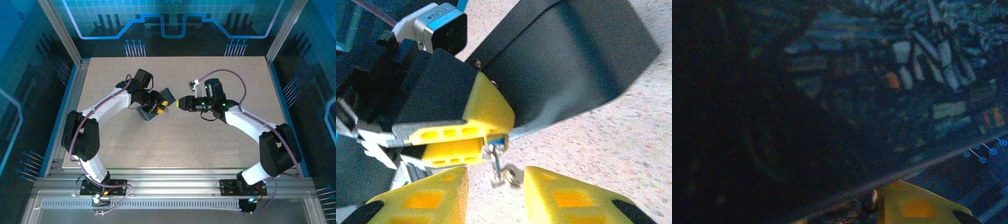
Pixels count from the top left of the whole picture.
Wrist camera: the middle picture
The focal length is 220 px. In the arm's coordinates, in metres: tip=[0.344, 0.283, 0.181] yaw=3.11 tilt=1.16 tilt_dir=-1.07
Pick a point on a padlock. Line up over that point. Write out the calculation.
Padlock: pixel (496, 162)
Going straight down, the gripper lands at: (644, 188)
Gap right in the picture ≈ -0.042 m
Gap up in the picture ≈ 0.016 m
Picture right, in the arm's axes = (cos(yaw), sin(yaw)) = (cos(3.11), sin(3.11)) = (-1.000, 0.032)
Picture up, in the arm's axes = (-sin(yaw), cos(yaw)) = (-0.032, -1.000)
Move = gap right · picture right + gap up · picture up = -0.042 · (-1.000, 0.032) + 0.016 · (-0.032, -1.000) = (0.041, -0.017) m
Goal = tip + move = (0.344, 0.283) + (0.041, -0.017) = (0.385, 0.266) m
Length of the move = √(0.041² + (-0.017)²) = 0.044 m
Already lined up (within 0.02 m)? 0.044 ≥ 0.02, so no
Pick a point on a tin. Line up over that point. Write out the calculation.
Tin: pixel (565, 53)
Going straight down, the gripper lands at: (644, 188)
Gap right in the picture ≈ 0.027 m, after correcting for the viewing angle (in raw pixels, the point is left of the landing spot)
Gap up in the picture ≈ 0.060 m
Picture right, in the arm's axes = (cos(yaw), sin(yaw)) = (cos(3.11), sin(3.11)) = (-1.000, 0.032)
Picture up, in the arm's axes = (-sin(yaw), cos(yaw)) = (-0.032, -1.000)
Move = gap right · picture right + gap up · picture up = 0.027 · (-1.000, 0.032) + 0.060 · (-0.032, -1.000) = (-0.029, -0.059) m
Goal = tip + move = (0.344, 0.283) + (-0.029, -0.059) = (0.315, 0.224) m
Length of the move = √((-0.029)² + (-0.059)²) = 0.066 m
Already lined up (within 0.02 m)? 0.066 ≥ 0.02, so no
